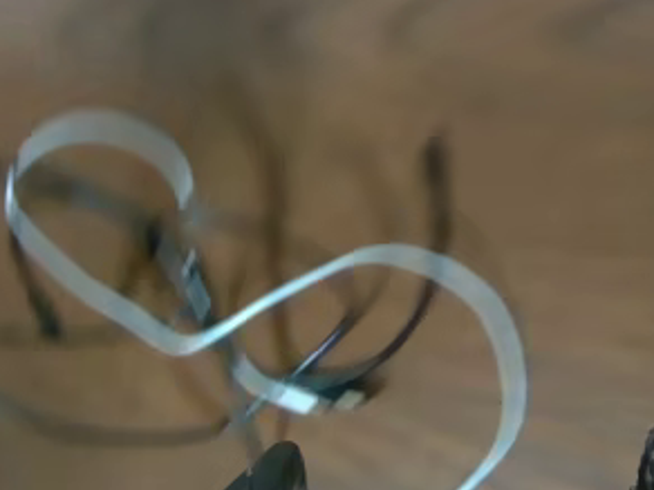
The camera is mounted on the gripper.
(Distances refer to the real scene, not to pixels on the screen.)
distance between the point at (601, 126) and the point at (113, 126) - 13.3 inches.
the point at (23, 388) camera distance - 20.5 inches.
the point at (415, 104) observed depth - 15.8 inches.
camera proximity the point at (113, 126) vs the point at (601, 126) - The point at (601, 126).
